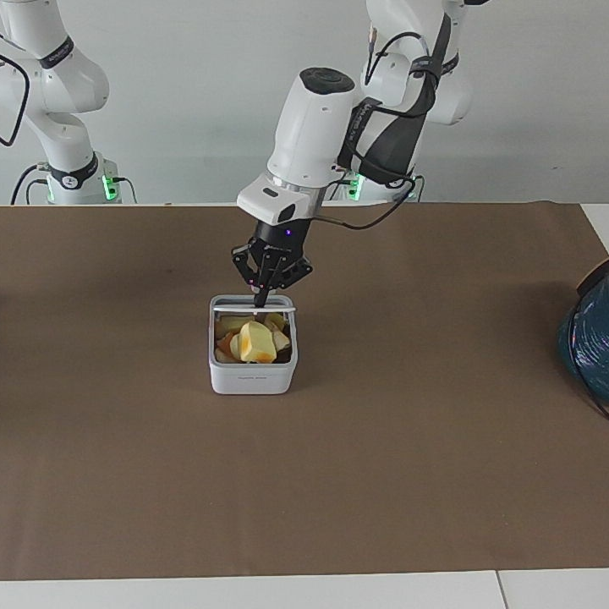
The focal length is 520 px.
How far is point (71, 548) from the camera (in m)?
0.800
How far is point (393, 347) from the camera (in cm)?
102.3
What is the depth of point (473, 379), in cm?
98.1
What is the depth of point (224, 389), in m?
0.927
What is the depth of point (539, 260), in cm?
116.5
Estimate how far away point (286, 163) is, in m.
0.665
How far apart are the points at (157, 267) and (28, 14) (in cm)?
53.5
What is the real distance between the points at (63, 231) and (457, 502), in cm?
96.8
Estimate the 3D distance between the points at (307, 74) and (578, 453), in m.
0.794
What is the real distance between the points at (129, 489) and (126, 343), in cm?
28.2
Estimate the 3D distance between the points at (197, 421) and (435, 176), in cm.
156.1
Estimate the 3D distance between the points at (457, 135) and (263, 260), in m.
1.440
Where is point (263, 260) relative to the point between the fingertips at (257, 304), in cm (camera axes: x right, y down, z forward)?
0.6, -6.5, -7.5
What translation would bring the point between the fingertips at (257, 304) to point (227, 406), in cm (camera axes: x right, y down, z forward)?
-5.0, 18.6, 10.6
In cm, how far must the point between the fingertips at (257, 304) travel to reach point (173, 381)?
24.8
